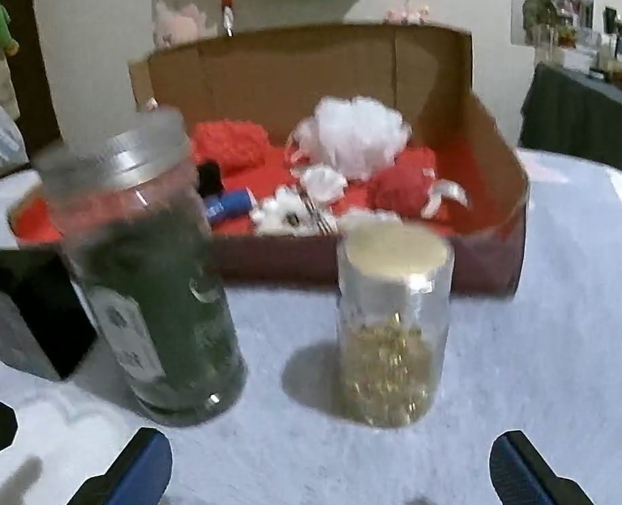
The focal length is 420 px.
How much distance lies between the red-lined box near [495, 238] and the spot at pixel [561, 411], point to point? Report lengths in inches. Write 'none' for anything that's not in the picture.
Approximately 3.6 in
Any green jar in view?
Yes
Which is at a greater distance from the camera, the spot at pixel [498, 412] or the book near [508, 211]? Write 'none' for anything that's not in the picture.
none
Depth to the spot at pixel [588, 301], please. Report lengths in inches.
Approximately 8.6 in
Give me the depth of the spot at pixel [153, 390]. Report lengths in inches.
Approximately 6.4 in
